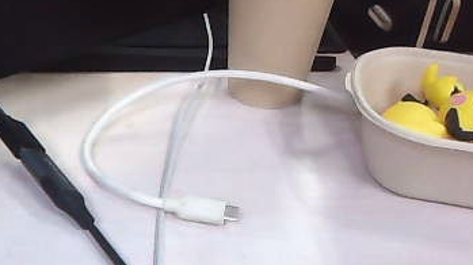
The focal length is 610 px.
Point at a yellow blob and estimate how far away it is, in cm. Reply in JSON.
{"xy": [415, 119], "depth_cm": 33.4}
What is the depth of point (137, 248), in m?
0.299
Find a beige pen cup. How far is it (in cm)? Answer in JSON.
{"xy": [282, 3], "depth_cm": 36.2}
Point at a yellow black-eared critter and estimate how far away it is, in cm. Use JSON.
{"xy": [461, 108], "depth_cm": 33.3}
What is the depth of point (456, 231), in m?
0.319
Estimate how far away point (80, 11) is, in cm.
35.0
